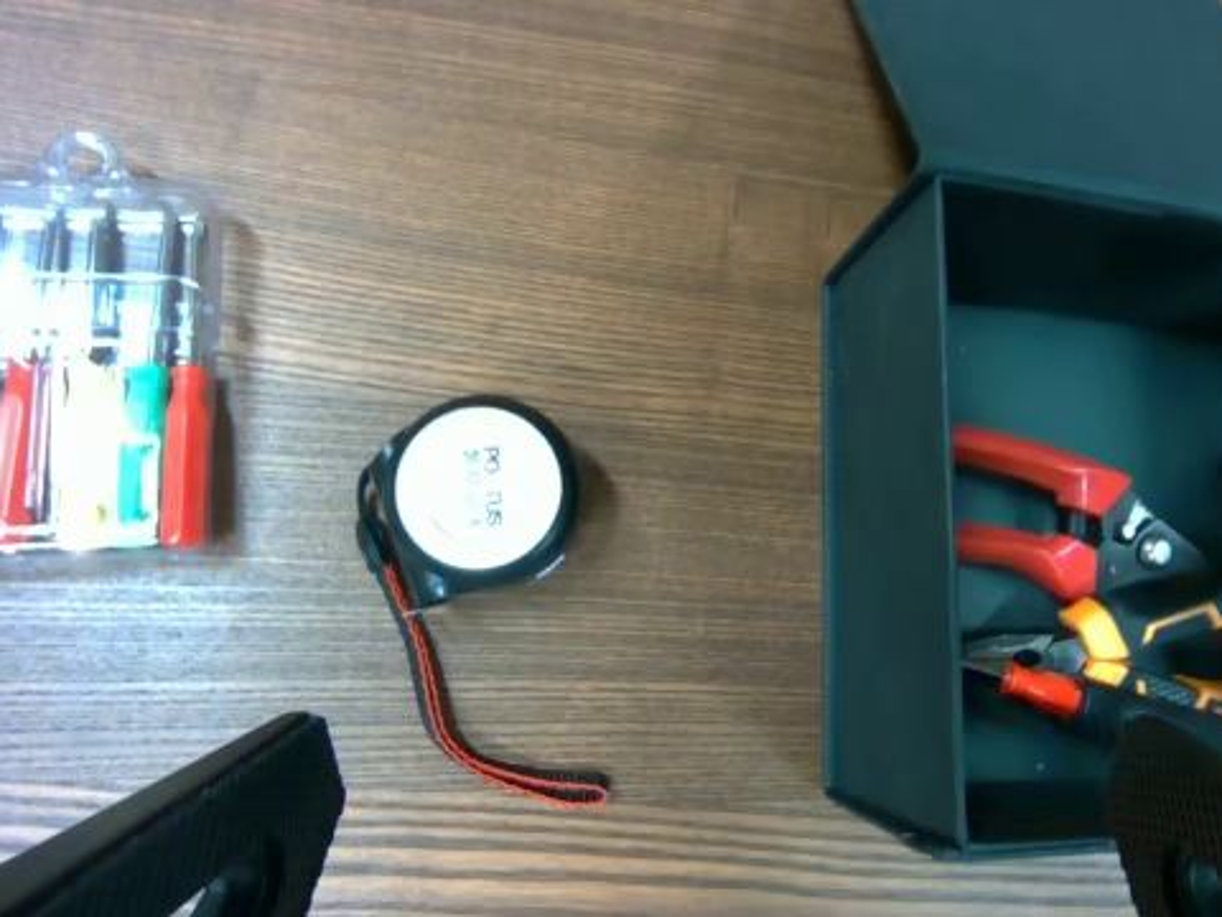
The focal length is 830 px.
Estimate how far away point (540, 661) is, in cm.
25.4
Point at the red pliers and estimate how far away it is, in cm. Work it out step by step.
Location: (1111, 548)
Edge pixels: (1046, 588), (1094, 461)
Apparent span = √((1094 − 1046)² + (588 − 461)²) = 136 px
Real span ≈ 4.8 cm
Distance = focal length × real span / apparent span = 830 × 4.8 / 136 = 29.3 cm
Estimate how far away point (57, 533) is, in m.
0.215
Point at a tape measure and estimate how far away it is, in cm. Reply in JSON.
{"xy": [464, 495], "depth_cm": 22.4}
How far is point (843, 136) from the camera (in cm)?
31.9
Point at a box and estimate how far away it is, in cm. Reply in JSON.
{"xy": [1149, 207], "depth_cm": 24.8}
